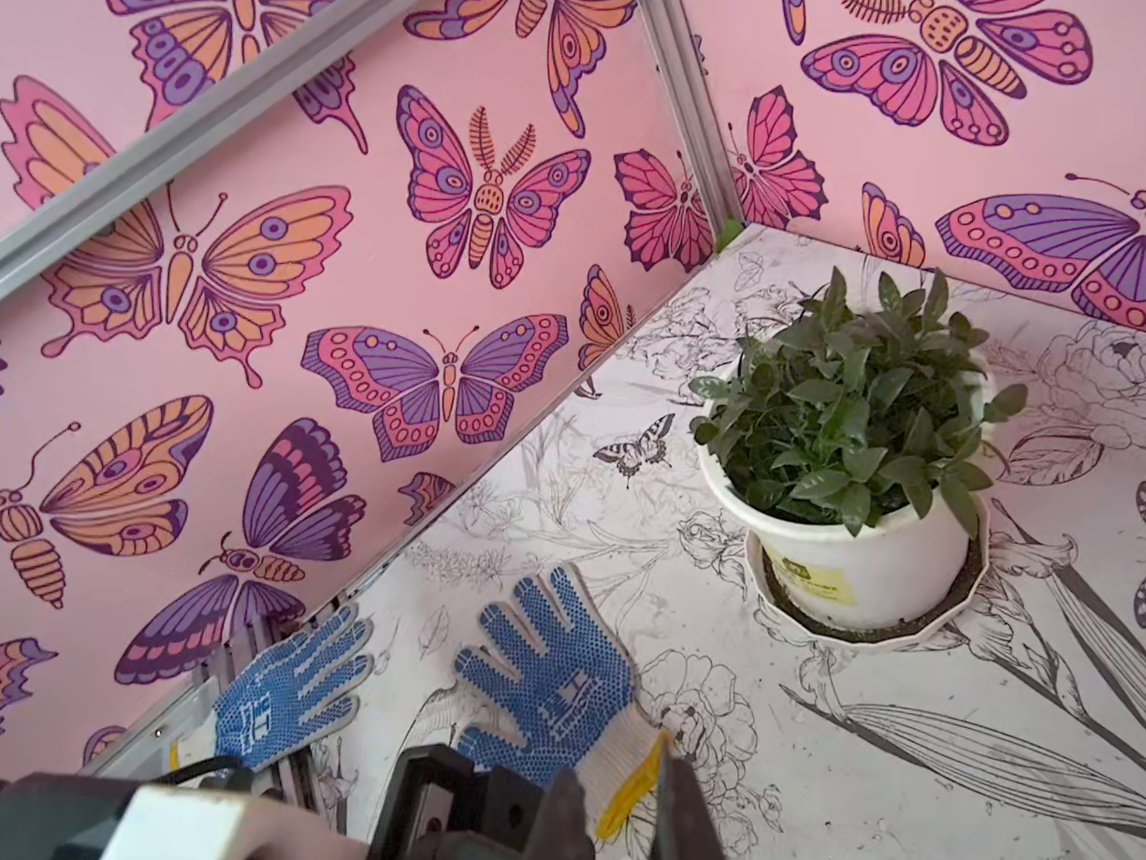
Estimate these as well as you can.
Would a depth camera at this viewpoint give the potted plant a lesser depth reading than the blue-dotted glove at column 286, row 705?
yes
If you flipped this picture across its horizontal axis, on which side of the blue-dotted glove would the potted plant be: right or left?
right
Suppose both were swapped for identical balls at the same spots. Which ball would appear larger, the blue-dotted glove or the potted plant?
the potted plant
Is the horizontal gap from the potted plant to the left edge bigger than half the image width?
yes
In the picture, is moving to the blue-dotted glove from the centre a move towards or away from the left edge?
towards
